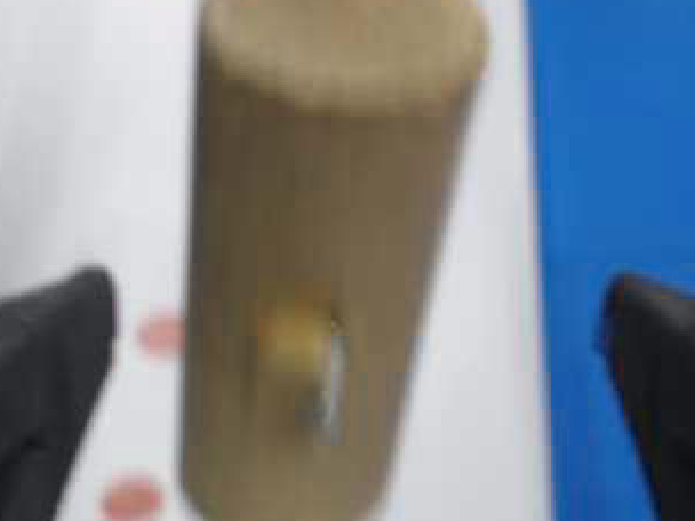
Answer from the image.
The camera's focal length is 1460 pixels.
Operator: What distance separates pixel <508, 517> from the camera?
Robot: Around 15.4 in.
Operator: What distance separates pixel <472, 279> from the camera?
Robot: Around 17.9 in.
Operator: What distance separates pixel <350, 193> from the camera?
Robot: Around 6.6 in.
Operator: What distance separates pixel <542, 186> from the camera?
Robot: Around 19.2 in.
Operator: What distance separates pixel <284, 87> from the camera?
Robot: Around 6.3 in.
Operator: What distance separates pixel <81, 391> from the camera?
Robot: Around 6.2 in.
